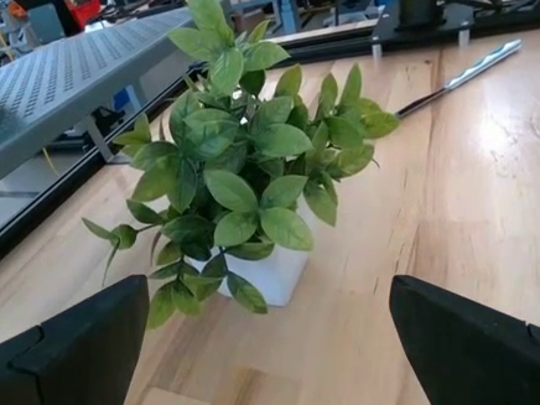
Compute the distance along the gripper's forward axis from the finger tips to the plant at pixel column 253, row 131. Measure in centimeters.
8.7 cm
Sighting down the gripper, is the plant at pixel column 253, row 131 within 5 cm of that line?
yes
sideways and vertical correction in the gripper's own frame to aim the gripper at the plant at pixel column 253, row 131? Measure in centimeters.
left by 0.3 cm, then up by 3.4 cm
